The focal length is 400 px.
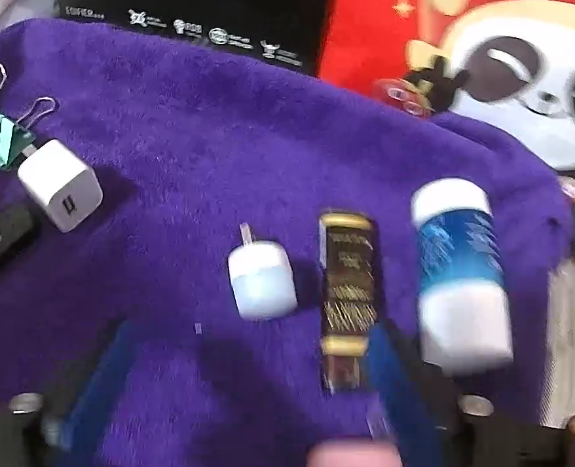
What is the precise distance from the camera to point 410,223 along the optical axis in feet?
0.611

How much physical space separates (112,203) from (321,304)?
104mm

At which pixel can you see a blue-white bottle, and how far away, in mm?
(460, 272), 141 mm

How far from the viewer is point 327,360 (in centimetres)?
14.2

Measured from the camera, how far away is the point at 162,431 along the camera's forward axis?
5.07 inches

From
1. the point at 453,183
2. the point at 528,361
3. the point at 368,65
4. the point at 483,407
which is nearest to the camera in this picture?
the point at 483,407

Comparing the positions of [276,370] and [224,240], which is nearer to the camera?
[276,370]

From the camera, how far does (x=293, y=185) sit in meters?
0.190

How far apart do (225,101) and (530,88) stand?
0.504ft

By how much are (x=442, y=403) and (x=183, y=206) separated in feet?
0.454

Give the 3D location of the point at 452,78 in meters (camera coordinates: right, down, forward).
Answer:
(0.081, -0.074, 0.174)

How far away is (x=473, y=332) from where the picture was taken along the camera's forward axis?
128 mm

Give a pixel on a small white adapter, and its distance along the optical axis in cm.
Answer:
(261, 278), 14.4 cm

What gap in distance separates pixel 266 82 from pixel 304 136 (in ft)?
0.107

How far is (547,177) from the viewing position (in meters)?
0.164

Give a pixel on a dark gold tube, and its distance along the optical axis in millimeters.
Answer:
(346, 291), 157 millimeters

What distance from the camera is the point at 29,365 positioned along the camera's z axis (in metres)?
0.131

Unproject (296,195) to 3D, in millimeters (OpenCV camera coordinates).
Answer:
(5, -18, 187)

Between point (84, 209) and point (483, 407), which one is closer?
point (483, 407)

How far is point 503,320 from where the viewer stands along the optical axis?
0.132 meters
